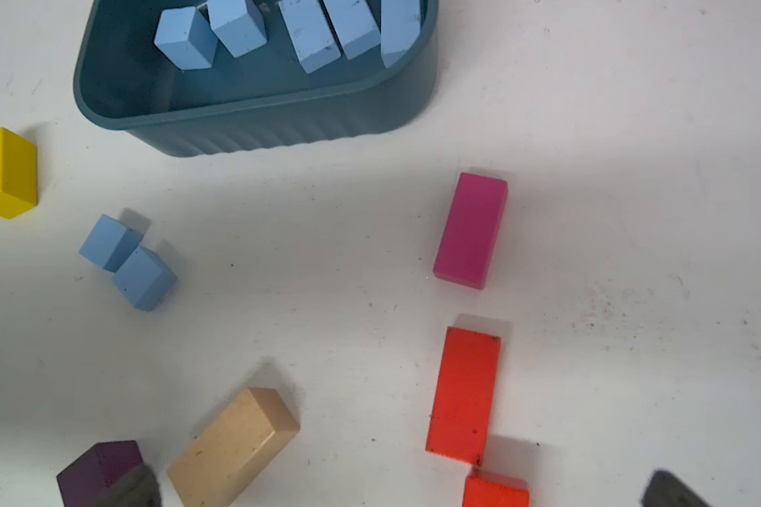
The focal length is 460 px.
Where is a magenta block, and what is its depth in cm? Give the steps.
Position in the image: (466, 248)
Endpoints: (457, 283), (484, 177)
Size in pixels = √((484 − 457)² + (283 − 177)²) = 109 px
Real size ≈ 6.1 cm
Distance from the camera = focal length × real size ÷ size in pixels = 460 × 6.1 ÷ 109 = 25.7 cm
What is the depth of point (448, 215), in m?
0.27
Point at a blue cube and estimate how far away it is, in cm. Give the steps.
Position in the image: (234, 15)
Endpoints: (214, 33), (258, 10)
Size in pixels = √((258 − 214)² + (33 − 10)²) = 50 px
Real size ≈ 3.7 cm
Distance from the camera = focal length × real size ÷ size in pixels = 460 × 3.7 ÷ 50 = 34.0 cm
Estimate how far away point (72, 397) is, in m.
0.30
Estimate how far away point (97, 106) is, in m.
0.31
